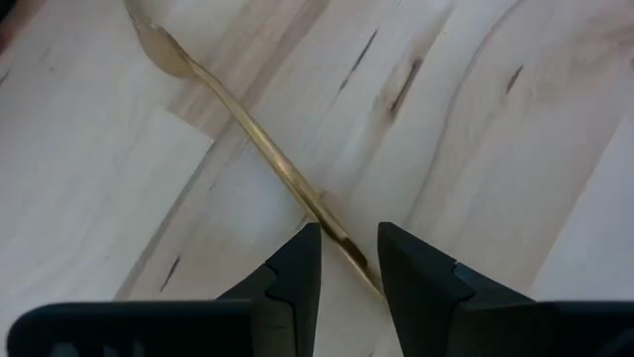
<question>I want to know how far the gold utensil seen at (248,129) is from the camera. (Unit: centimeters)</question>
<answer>roughly 11.3 centimeters</answer>
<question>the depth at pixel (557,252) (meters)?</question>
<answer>roughly 0.112 meters</answer>
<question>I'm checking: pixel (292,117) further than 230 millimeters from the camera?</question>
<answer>nope</answer>
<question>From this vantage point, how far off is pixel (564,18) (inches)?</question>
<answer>roughly 4.6 inches</answer>
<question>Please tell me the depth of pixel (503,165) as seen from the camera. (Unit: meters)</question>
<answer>roughly 0.115 meters</answer>
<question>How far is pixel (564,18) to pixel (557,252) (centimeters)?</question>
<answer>roughly 8.6 centimeters</answer>
